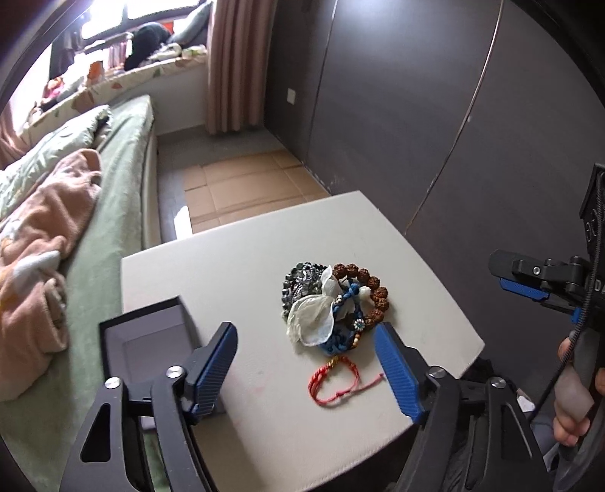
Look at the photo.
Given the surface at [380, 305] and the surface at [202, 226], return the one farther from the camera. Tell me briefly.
It's the surface at [202, 226].
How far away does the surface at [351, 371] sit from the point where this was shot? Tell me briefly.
Roughly 9.3 inches.
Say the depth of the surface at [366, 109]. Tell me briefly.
Roughly 28.2 inches from the viewpoint.
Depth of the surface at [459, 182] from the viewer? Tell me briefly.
Roughly 20.5 inches.
